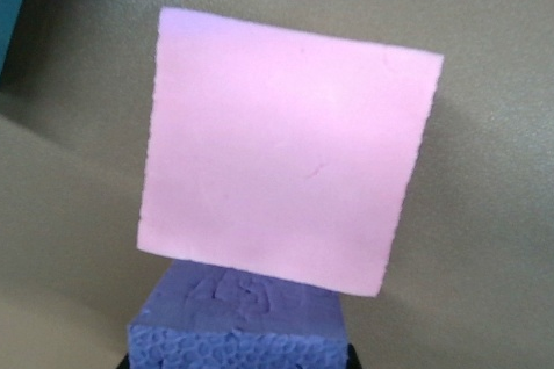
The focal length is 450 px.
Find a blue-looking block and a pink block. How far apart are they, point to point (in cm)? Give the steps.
Blue-looking block: at (238, 353), depth ~ 12.1 cm
Pink block: at (285, 132), depth ~ 10.2 cm
Difference in the image plane ~ 5.7 cm
Depth difference = 12.1 - 10.2 = 1.9 cm
Straight-line distance = sqrt(difference in the image plane**2 + depth difference**2) = sqrt(5.7**2 + 1.9**2) = 6.0 cm
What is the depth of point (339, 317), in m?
0.129
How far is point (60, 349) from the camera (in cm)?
19.9
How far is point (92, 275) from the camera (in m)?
0.186
